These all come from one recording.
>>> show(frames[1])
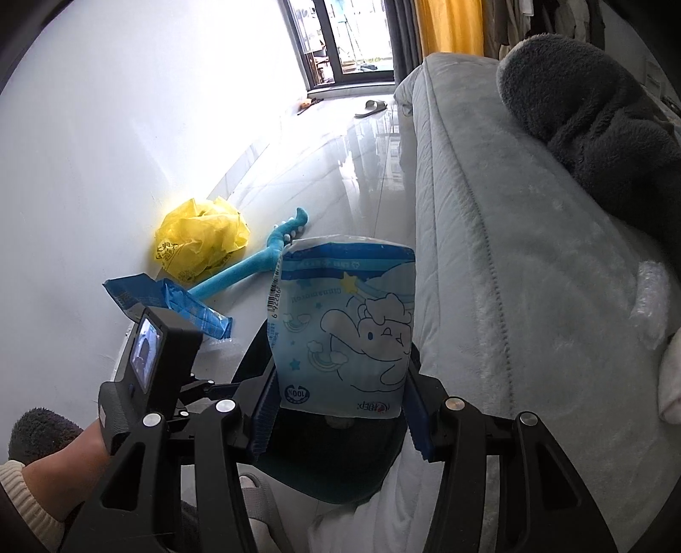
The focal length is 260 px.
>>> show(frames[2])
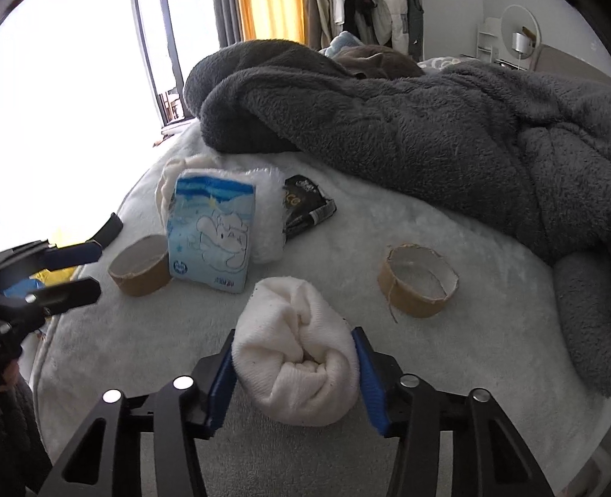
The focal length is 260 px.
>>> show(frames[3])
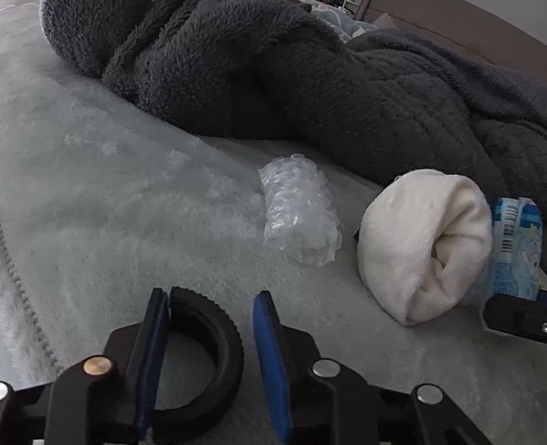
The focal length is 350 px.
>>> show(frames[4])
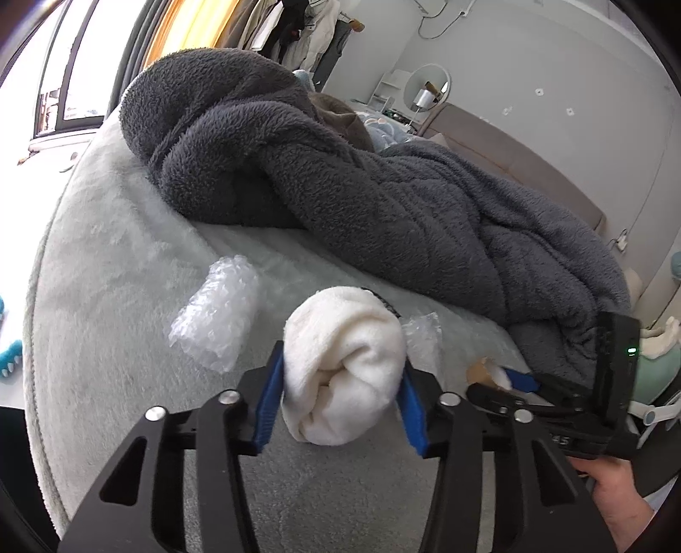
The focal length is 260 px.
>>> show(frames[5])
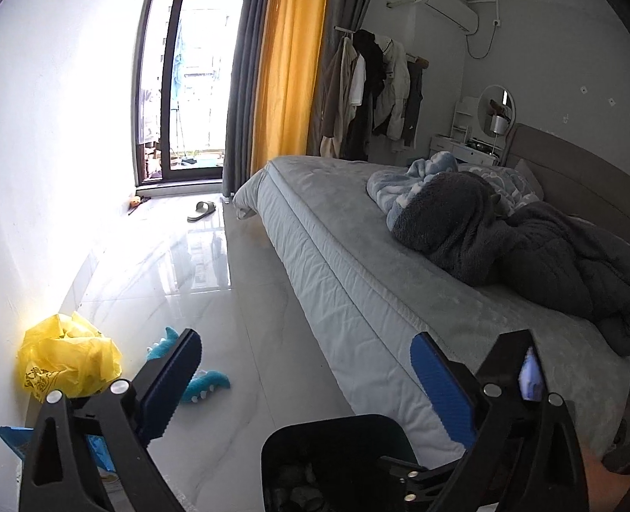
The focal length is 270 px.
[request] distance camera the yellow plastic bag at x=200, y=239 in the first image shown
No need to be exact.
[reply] 739 mm
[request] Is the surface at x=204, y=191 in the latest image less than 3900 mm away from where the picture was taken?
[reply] Yes
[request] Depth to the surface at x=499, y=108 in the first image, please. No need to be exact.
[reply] 274 mm
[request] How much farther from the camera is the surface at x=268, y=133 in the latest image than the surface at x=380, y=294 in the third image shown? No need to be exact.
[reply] 1523 mm
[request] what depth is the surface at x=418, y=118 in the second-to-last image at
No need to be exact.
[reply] 1795 mm
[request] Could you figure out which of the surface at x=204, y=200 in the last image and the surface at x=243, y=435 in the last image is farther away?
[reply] The surface at x=204, y=200 in the last image
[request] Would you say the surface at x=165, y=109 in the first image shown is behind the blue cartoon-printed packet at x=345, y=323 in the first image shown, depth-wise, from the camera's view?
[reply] Yes
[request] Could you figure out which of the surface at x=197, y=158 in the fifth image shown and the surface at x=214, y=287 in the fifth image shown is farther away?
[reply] The surface at x=197, y=158 in the fifth image shown
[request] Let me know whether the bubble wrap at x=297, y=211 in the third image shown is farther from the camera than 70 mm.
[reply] Yes
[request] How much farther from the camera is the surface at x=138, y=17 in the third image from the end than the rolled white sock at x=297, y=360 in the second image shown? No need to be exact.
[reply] 142 mm
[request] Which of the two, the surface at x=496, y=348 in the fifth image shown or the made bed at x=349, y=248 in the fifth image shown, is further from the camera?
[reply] The made bed at x=349, y=248 in the fifth image shown
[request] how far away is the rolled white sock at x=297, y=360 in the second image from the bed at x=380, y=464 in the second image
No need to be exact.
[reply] 68 mm
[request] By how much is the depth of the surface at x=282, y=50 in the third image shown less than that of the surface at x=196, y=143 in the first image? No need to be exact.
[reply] 598 mm
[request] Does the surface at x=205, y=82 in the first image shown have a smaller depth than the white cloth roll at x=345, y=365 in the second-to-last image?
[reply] No
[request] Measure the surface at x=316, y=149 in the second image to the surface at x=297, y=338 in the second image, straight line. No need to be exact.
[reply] 228 mm
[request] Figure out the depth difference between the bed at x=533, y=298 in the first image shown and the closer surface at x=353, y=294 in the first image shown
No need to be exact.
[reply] 36 mm
